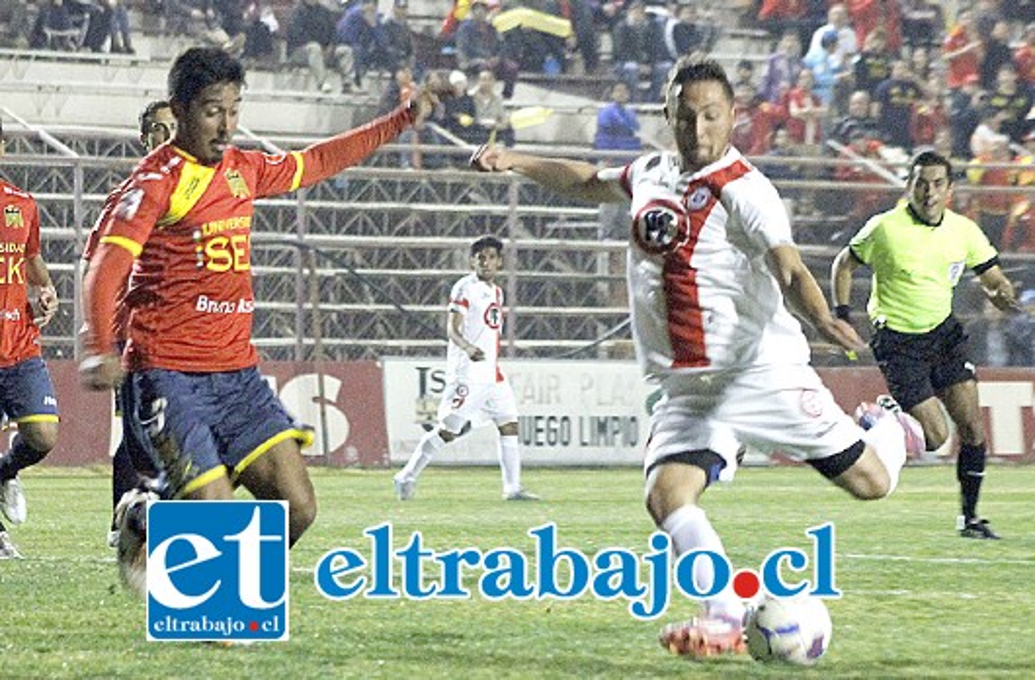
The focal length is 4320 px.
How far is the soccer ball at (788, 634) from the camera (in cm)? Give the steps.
Opposite edges: (744, 629), (832, 629)
Real size: about 29.9 cm
Size in the image = 832 - 744 = 88 px
Distance = focal length * real size / size in the image = 4320 * 29.9 / 88 = 1467.8 cm
